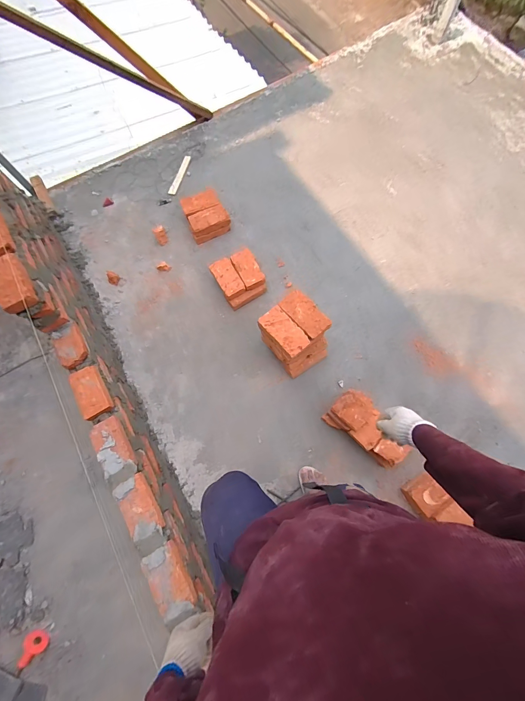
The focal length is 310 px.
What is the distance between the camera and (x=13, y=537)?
1.284 m

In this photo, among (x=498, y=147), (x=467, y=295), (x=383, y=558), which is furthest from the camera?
(x=498, y=147)

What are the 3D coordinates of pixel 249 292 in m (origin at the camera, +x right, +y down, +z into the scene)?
(-0.060, -0.276, 1.482)

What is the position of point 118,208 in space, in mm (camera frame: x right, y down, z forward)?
(-791, -782, 1718)

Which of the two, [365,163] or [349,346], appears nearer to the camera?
[349,346]

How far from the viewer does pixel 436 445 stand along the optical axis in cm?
53.1

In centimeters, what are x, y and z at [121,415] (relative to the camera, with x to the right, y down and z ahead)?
(-55.5, 25.7, 122.3)

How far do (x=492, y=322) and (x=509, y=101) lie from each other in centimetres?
143.5

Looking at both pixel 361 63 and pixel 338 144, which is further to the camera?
pixel 361 63

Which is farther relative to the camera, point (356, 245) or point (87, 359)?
point (356, 245)

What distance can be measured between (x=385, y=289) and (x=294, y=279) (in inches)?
18.18

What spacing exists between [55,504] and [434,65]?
3.193m

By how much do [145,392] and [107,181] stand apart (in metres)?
1.265

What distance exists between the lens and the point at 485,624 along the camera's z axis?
0.159 meters

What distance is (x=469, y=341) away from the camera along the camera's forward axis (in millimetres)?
1448

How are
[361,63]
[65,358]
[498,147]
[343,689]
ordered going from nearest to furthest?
[343,689] → [65,358] → [498,147] → [361,63]

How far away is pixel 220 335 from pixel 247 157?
113.3 centimetres

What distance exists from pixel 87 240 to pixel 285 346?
4.277 ft

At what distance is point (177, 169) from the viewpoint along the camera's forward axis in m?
1.781

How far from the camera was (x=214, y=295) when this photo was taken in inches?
61.39

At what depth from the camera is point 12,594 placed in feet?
3.979

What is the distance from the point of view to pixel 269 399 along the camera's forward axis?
1.397 metres

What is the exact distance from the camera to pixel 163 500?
1157mm
